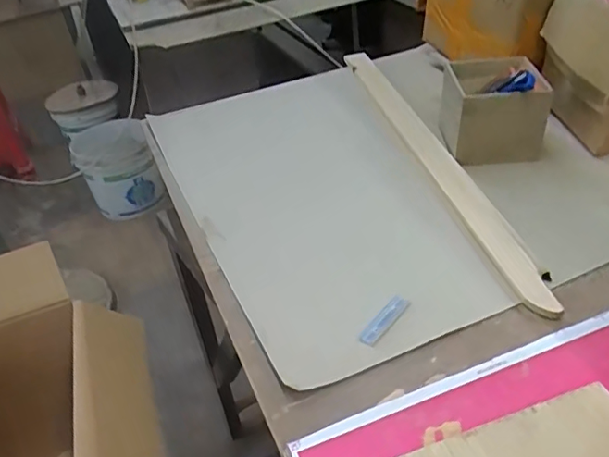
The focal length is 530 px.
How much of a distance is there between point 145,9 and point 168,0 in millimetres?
161

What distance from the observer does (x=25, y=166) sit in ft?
6.526

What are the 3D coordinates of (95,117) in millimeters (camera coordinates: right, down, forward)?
(-810, -433, 2054)

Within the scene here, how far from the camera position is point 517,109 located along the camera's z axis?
0.748m

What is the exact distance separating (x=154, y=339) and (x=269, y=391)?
948 millimetres

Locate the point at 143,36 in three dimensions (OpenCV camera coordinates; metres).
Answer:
(-0.447, -0.534, 1.474)

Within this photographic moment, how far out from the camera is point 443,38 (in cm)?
104.8

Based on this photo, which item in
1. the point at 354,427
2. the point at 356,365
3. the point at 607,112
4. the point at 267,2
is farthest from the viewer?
the point at 267,2

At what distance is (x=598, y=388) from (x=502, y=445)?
10.0cm

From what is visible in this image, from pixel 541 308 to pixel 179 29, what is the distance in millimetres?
1279

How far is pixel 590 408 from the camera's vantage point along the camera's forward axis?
42.6 cm

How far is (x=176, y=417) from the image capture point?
1.339m

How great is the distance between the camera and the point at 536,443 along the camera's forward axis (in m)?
0.416

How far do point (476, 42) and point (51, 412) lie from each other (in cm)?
99.2

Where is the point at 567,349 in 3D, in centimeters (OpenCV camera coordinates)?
(25.6, 11.7, 51.4)

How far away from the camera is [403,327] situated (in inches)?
22.63

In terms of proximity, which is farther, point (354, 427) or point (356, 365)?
point (356, 365)

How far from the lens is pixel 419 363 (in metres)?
0.539

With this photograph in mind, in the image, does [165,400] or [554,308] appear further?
[165,400]

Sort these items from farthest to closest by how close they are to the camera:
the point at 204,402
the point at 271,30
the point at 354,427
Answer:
the point at 271,30 → the point at 204,402 → the point at 354,427

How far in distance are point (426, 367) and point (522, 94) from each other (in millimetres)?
422

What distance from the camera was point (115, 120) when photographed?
1933 mm

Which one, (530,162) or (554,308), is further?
(530,162)
